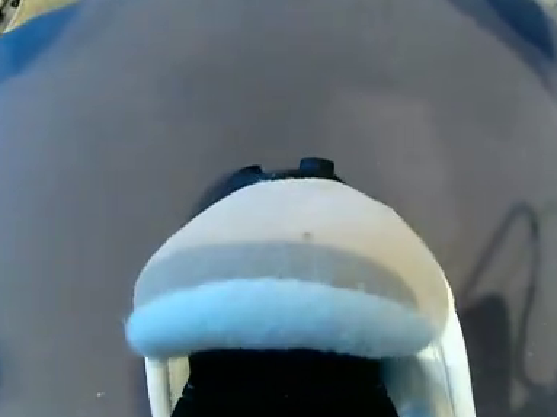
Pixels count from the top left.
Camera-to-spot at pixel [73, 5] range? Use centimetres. 17.9cm.
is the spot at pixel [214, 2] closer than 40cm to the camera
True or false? True.
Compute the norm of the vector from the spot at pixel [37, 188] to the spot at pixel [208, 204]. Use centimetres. 12.6cm.
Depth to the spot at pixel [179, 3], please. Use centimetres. 17.2cm.
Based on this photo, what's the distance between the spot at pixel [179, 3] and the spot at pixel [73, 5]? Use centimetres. 11.6cm.
